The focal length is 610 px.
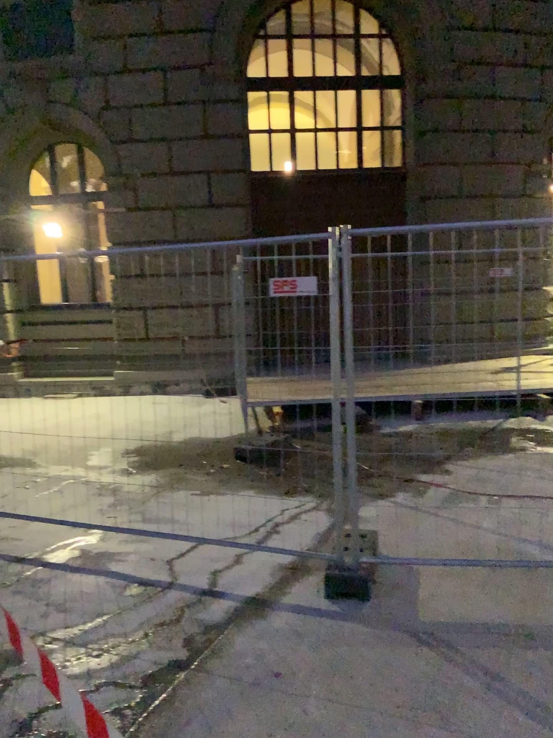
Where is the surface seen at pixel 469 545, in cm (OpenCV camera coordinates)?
(120, 113, 378)

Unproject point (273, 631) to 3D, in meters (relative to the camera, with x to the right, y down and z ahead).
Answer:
(-0.01, 1.31, 2.96)

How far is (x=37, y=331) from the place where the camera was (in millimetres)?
4086

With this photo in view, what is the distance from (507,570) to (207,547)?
182 centimetres

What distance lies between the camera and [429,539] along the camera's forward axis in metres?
3.88

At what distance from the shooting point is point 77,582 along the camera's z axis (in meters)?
3.51

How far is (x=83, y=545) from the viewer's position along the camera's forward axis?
3994 millimetres

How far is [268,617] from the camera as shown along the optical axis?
310cm

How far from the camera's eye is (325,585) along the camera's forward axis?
337cm

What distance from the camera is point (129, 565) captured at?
373cm

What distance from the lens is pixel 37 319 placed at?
13.4ft

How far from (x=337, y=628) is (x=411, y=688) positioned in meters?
0.53

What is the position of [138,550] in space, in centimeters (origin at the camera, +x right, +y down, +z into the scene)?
(-88, 122, 393)

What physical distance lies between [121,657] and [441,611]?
1560 millimetres

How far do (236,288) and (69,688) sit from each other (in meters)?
2.10

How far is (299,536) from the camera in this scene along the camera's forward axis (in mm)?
4090
